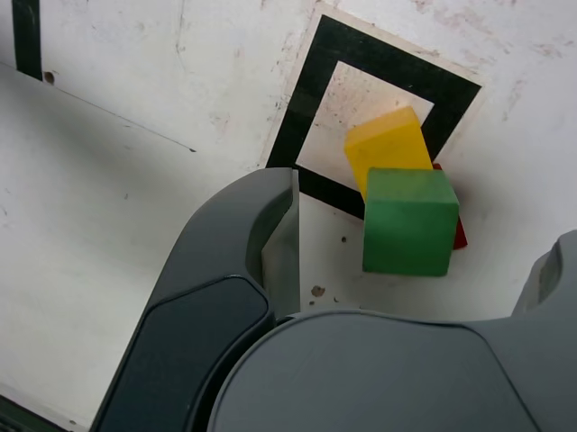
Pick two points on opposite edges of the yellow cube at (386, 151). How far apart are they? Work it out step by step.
True size ≈ 3.8 cm
Edge pixels: (351, 166), (422, 137)
Size in the image = √((422 - 351)² + (166 - 137)²) = 77 px
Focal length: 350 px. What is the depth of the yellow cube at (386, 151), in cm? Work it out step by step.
Depth = focal length · true size / size in the image = 350 · 3.8 / 77 = 17.3 cm
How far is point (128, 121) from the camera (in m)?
0.251
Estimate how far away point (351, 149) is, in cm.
18.9
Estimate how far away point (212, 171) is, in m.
0.256
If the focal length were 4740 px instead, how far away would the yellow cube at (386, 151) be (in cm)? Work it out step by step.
Depth = focal length · true size / size in the image = 4740 · 3.8 / 77 = 233.9 cm
